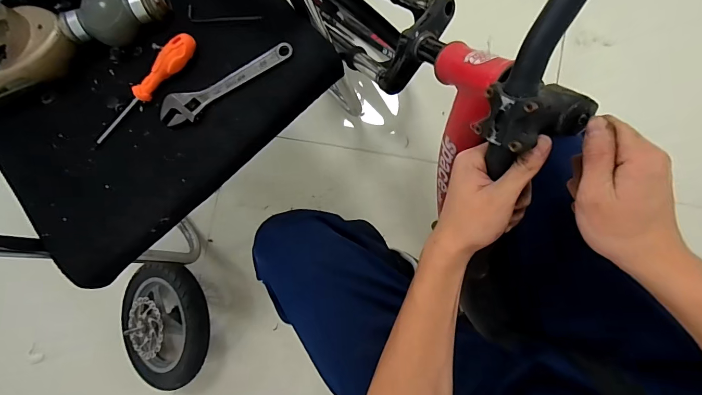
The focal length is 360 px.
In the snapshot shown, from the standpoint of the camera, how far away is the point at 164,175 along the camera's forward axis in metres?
0.471

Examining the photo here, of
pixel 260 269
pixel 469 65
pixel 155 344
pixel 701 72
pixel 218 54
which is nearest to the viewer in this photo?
pixel 469 65

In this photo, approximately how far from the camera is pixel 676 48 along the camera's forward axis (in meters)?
0.880

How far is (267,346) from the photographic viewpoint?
0.995 metres

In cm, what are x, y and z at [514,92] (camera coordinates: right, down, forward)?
(12.0, -7.7, 26.3)

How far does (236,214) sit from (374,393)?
684mm

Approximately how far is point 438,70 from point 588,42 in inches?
28.85

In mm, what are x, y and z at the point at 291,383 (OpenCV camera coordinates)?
(-167, 525, 1012)

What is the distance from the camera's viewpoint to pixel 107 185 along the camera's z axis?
19.16 inches

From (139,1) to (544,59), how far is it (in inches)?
19.43

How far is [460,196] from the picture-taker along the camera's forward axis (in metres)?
0.313

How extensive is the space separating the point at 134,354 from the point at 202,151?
2.143ft

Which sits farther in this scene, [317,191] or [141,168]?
[317,191]

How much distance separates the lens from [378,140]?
0.926 meters

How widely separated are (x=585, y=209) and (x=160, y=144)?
0.486m

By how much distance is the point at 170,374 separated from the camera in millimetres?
804

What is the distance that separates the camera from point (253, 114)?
46.9cm

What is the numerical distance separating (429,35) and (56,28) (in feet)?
1.598

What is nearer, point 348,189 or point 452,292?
point 452,292

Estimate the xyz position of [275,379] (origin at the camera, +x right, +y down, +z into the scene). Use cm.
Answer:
(-20.9, 50.5, 99.4)

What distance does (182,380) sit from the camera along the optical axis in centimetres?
78.9

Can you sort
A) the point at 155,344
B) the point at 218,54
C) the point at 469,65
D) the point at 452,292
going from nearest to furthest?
the point at 452,292 < the point at 469,65 < the point at 218,54 < the point at 155,344

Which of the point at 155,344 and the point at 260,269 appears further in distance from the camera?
the point at 155,344
